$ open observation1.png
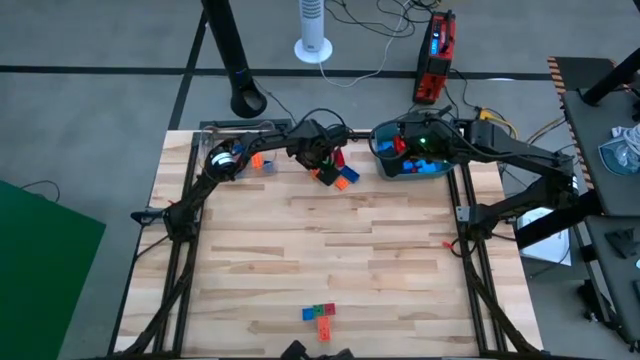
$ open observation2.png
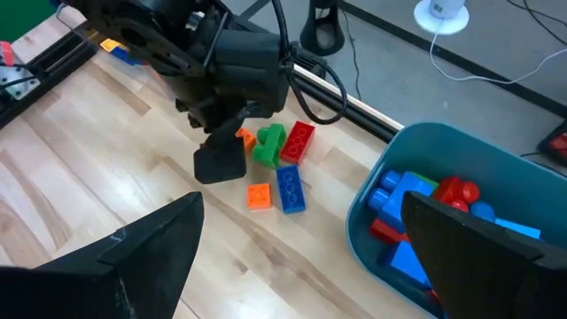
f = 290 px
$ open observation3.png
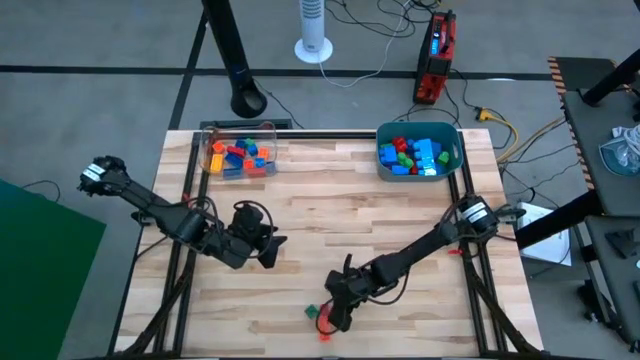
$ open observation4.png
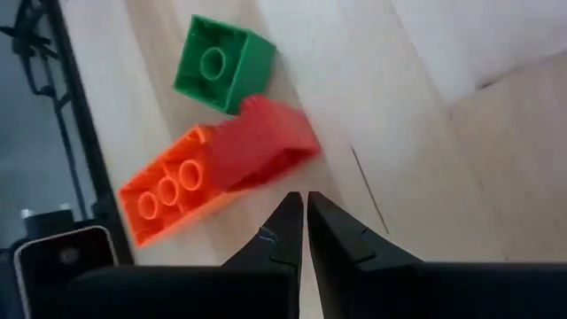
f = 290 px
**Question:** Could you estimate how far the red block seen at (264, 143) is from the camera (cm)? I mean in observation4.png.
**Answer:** 10.4 cm.

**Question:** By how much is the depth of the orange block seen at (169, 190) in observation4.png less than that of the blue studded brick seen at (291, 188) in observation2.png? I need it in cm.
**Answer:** 27.8 cm.

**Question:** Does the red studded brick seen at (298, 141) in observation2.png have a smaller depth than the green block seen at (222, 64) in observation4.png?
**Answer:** No.

